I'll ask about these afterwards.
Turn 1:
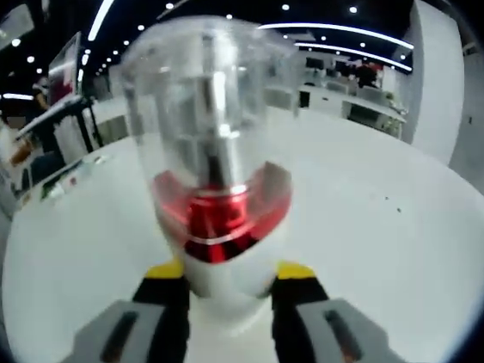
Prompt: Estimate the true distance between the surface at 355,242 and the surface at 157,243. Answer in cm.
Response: 23.2 cm

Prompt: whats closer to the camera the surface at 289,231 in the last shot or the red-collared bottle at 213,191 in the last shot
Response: the red-collared bottle at 213,191 in the last shot

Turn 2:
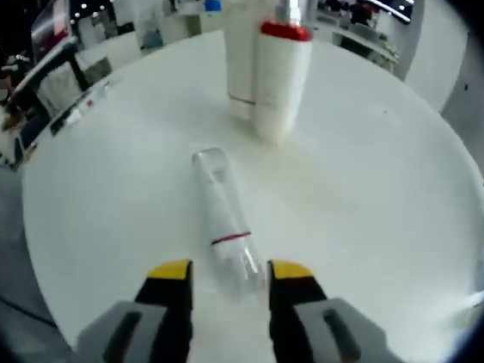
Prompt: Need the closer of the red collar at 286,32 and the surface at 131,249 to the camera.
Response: the red collar at 286,32

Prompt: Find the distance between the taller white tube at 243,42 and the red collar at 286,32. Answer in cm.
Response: 4.9 cm

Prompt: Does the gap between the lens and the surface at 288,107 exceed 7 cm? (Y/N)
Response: Y

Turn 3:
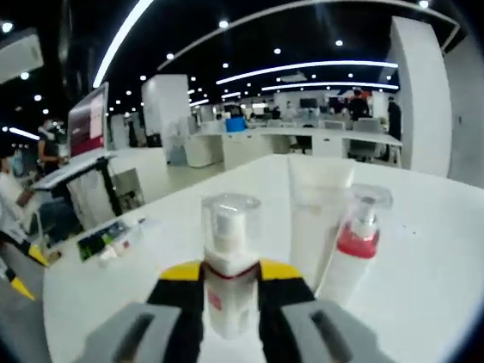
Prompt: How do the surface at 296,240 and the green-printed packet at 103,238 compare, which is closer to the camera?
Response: the surface at 296,240

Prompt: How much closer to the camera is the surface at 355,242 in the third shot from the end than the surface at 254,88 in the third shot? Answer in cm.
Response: 527.9 cm

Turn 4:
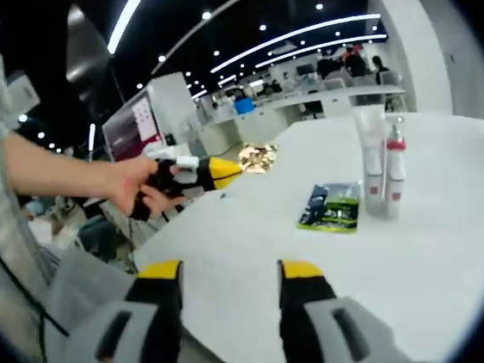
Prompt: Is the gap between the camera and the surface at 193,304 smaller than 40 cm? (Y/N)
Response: Y

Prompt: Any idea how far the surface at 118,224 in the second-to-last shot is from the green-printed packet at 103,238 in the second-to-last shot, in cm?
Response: 7.2 cm

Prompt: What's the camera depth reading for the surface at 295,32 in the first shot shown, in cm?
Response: 381.7 cm

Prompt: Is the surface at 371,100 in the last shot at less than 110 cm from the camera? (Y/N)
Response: N

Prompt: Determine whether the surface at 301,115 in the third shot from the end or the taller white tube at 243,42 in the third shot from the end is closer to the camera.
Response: the taller white tube at 243,42 in the third shot from the end

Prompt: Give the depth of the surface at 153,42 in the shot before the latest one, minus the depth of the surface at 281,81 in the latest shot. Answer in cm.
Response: -271.2 cm

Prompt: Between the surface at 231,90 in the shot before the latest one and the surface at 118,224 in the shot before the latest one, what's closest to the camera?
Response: the surface at 118,224 in the shot before the latest one

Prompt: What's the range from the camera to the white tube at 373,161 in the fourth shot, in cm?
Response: 23.7 cm

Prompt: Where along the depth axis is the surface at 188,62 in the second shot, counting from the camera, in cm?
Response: 34.5 cm

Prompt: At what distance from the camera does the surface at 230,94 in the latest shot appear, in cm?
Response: 485.4 cm

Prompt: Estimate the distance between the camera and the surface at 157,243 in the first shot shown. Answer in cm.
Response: 17.9 cm

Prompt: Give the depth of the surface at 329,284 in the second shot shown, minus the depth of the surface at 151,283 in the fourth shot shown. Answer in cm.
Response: 4.7 cm

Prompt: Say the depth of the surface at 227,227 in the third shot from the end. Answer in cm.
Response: 11.7 cm

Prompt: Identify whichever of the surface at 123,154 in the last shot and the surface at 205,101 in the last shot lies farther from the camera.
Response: the surface at 205,101 in the last shot

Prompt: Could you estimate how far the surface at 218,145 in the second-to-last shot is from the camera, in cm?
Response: 397.1 cm

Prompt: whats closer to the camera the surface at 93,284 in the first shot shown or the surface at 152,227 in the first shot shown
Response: the surface at 93,284 in the first shot shown

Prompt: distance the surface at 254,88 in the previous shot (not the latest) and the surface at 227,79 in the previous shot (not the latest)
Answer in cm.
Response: 96.7 cm

